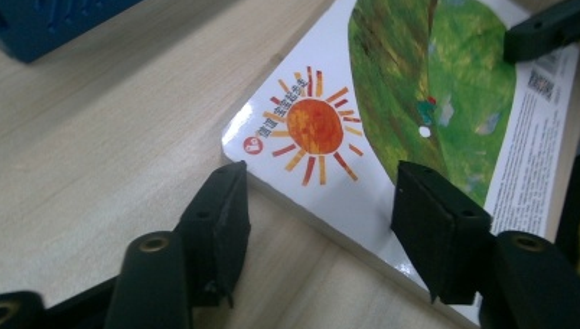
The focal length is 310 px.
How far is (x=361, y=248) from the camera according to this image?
110mm

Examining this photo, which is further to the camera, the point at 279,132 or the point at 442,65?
the point at 442,65

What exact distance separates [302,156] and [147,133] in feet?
0.18

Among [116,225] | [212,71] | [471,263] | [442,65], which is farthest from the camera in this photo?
[442,65]

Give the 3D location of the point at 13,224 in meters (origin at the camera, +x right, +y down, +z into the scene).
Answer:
(-0.083, 0.018, 0.093)

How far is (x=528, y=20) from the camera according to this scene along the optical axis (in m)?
0.14

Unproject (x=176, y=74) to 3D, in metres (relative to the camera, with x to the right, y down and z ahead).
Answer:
(-0.045, -0.036, 0.123)

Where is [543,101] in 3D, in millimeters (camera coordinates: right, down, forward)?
(130, -32, 158)

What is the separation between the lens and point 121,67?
119 mm

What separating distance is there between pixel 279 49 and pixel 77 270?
113 mm

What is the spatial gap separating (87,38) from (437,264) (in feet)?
0.46

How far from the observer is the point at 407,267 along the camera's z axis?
0.11 meters

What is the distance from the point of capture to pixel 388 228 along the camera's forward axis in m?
0.11

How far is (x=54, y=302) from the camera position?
8.7 centimetres

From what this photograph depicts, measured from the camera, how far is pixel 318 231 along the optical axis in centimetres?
11.3

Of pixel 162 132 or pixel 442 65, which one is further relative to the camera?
pixel 442 65

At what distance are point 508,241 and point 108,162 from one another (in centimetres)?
11.5

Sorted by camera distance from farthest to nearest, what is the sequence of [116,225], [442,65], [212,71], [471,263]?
[442,65], [212,71], [116,225], [471,263]

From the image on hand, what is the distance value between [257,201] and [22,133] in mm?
80

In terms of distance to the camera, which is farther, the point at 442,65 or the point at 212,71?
the point at 442,65

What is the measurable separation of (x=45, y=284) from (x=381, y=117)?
12.7cm

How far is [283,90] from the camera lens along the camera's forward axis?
123mm

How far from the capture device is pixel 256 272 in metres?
0.10
